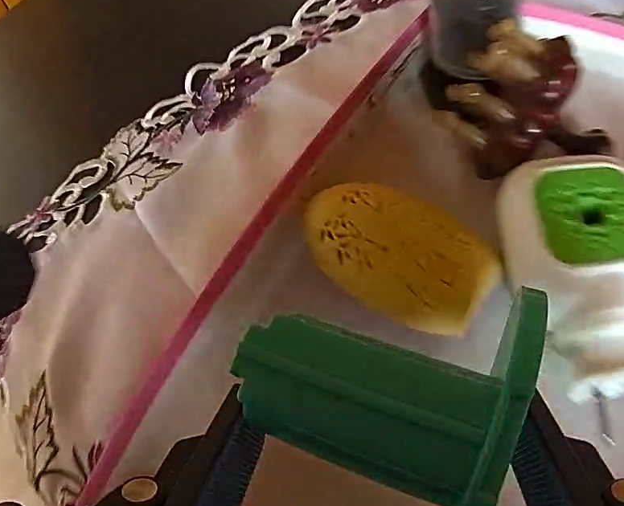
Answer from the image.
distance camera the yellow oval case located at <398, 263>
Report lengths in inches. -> 6.1
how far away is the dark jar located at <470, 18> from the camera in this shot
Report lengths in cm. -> 18.8
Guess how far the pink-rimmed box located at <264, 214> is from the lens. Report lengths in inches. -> 7.2
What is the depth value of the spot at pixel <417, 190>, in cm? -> 20.0
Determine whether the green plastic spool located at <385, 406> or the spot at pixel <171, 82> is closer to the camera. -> green plastic spool located at <385, 406>
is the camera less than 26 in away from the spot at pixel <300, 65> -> Yes.
